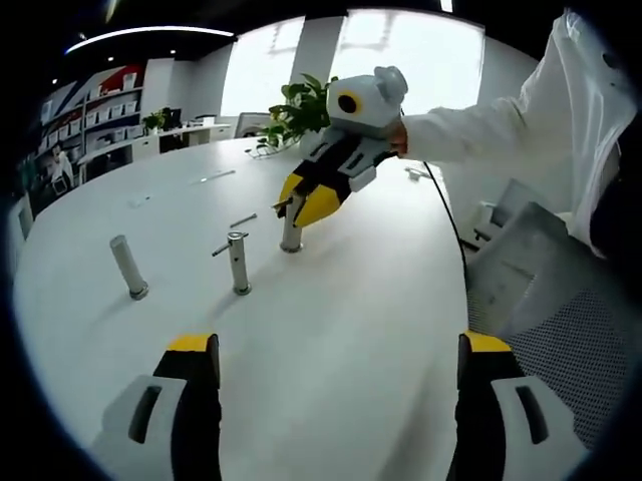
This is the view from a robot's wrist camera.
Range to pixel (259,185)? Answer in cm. 44.1 centimeters
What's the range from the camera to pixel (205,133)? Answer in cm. 243.6 centimeters
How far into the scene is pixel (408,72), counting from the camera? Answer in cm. 170.6 centimeters
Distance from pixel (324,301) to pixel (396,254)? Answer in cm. 14.7 centimeters
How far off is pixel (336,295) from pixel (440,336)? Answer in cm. 12.0 centimeters
